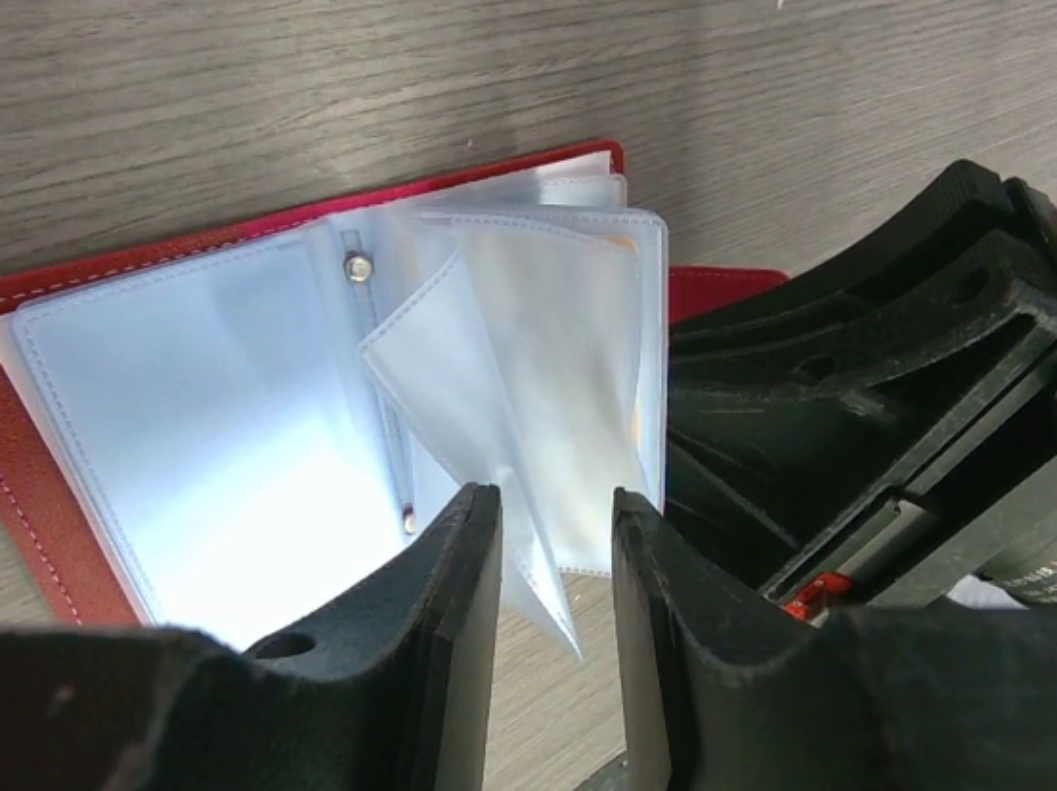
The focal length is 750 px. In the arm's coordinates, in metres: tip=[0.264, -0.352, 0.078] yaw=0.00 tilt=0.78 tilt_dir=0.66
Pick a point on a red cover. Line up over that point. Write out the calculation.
Red cover: pixel (20, 474)
Going straight down, the gripper lands at: (493, 456)
Error right in the image: about -0.083 m
Error up in the image: about 0.006 m (as if seen from straight overhead; perspective puts the point's pixel below the landing spot)
Image right, in the arm's axes = (cos(yaw), sin(yaw)) = (cos(0.00), sin(0.00)) = (1.000, 0.000)
Image up, in the arm's axes = (-sin(yaw), cos(yaw)) = (0.000, 1.000)
Move = error right * image right + error up * image up = -0.083 * (1.000, 0.000) + 0.006 * (0.000, 1.000) = (-0.083, 0.006) m
Target = tip + move = (0.264, -0.352) + (-0.083, 0.006) = (0.181, -0.346) m
Distance to move = sqrt((-0.083)^2 + 0.006^2) = 0.083 m
Already lined up (within 0.02 m)? 0.083 >= 0.02, so no
